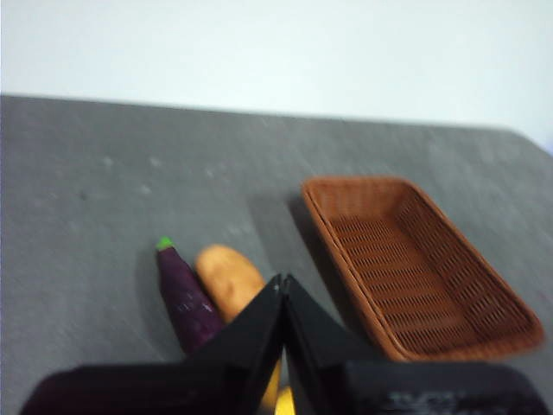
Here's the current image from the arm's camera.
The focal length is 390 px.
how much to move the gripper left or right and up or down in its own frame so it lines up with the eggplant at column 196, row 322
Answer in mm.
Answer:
left by 79mm, then down by 152mm
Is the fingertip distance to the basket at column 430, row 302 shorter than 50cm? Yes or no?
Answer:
yes
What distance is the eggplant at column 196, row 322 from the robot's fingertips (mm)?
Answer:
252mm
